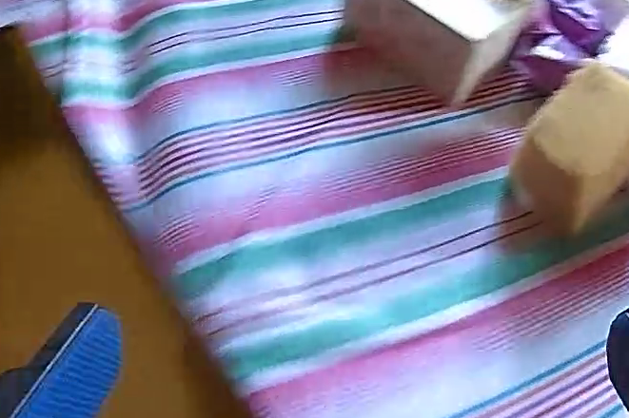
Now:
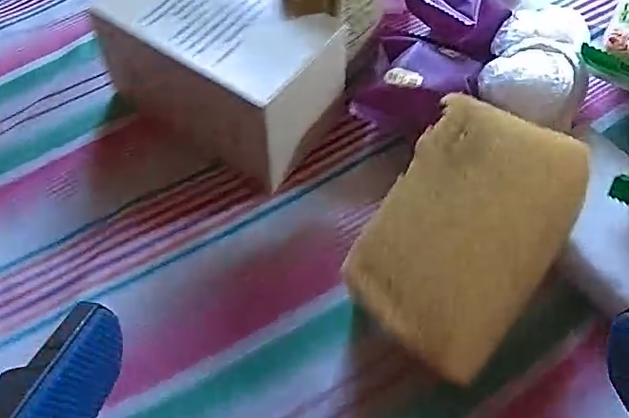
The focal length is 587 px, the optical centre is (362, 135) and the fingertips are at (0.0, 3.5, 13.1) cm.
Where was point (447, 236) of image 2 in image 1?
[579, 136]
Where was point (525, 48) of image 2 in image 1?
[621, 54]
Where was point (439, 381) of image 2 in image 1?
[557, 233]
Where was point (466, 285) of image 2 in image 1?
[586, 168]
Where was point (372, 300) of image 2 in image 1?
[524, 170]
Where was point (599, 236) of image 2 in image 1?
out of view
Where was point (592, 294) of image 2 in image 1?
out of view
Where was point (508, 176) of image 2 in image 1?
[619, 107]
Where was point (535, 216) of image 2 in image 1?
out of view
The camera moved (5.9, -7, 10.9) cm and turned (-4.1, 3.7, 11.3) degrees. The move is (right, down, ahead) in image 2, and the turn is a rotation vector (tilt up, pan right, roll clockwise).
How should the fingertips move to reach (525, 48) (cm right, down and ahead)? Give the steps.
Match in image 1: (621, 54)
Lens distortion: too large to triangulate
Depth by eye ~ 23.2 cm
Right of the camera ~ 6.7 cm
Down from the camera ~ -3.5 cm
Offset = (right, down, depth) - fingertips = (6.7, -3.5, 23.2) - (0.0, 3.5, 13.1) = (6.7, -7.0, 10.1) cm
Would closing now pinch that exact spot? no
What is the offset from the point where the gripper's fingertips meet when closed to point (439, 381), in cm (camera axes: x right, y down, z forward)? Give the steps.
Match in image 1: (557, 233)
Lens distortion: large, but it has little effect on this depth
With the camera's turn undone = (557, 233) rotated by (4.1, -3.7, -11.3) degrees = (526, 154)
Shift in y = 154 - 381 = -227 px
Pixels from centre = 154 - 135 = 19 px
Depth = (focal length * move down - pixels from centre * move ahead) / shift = (587 * (-7) - 19 * 10.9) / (-227) = (-4109 - 207.1) / (-227) = -4316.1 / (-227) = 19.0 cm
Right of the camera ~ 2.7 cm
Down from the camera ~ 8.6 cm
Offset = (right, down, depth) - fingertips = (2.7, 8.6, 19.0) - (0.0, 3.5, 13.1) = (2.7, 5.1, 5.9) cm
Would closing now pinch that exact spot? no
